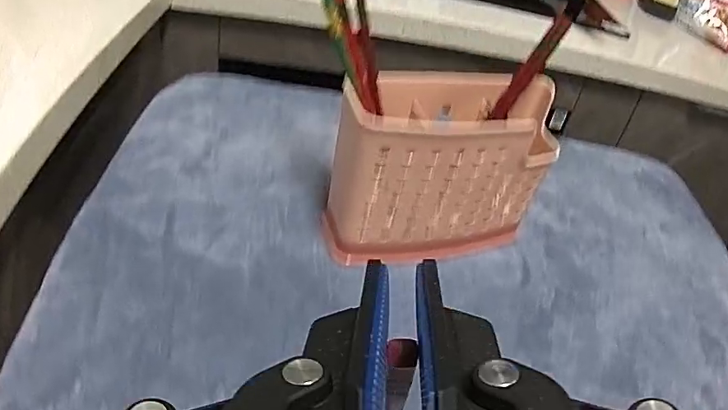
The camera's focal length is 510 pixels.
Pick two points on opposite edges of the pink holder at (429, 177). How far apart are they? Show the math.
Physical span ≈ 16.1 cm
Edge pixels: (440, 73), (440, 258)
Span in the image = 258 - 73 = 185 px
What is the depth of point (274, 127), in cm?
53.0
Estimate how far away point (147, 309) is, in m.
0.327
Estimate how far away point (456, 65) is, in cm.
77.0
